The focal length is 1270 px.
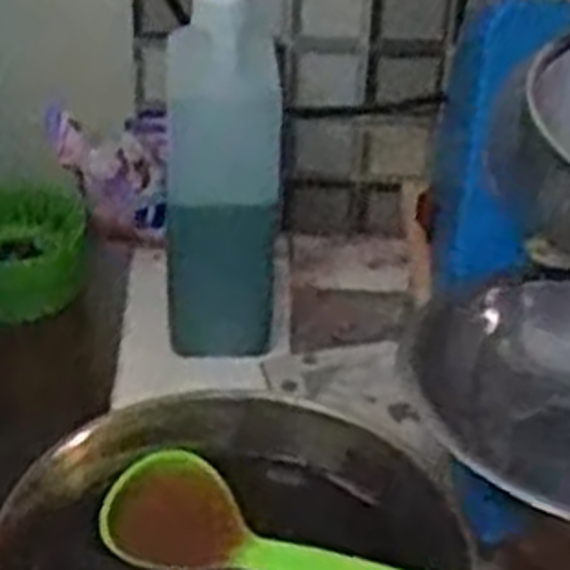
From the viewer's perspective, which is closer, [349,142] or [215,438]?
[215,438]

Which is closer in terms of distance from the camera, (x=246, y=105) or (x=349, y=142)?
(x=246, y=105)

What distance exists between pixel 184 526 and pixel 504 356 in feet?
0.568

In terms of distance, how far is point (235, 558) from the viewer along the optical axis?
56.3 centimetres

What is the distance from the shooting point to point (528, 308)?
0.621 meters

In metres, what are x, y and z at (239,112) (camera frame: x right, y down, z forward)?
(-0.025, -0.093, 0.683)

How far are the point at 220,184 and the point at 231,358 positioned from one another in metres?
0.117

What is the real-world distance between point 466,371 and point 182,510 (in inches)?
5.92

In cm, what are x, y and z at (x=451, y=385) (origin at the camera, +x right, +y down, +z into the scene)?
(7.9, 4.8, 61.9)

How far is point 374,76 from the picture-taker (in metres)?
0.803

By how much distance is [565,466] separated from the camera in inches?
24.11

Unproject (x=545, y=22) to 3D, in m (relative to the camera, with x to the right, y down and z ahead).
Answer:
(0.129, -0.131, 0.643)

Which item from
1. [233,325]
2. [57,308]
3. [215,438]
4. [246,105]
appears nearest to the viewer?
[215,438]

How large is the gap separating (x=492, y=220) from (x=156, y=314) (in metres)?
0.218

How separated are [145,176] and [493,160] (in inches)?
9.94

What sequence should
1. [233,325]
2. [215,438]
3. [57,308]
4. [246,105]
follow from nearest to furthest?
[215,438] < [246,105] < [233,325] < [57,308]

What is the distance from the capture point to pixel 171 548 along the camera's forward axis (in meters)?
0.572

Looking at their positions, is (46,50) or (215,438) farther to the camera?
(46,50)

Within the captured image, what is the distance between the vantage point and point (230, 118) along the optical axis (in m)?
0.684

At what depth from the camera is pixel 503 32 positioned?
2.112 feet

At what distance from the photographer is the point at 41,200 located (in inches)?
34.53

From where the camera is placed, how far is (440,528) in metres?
0.573

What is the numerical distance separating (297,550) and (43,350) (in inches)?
14.55
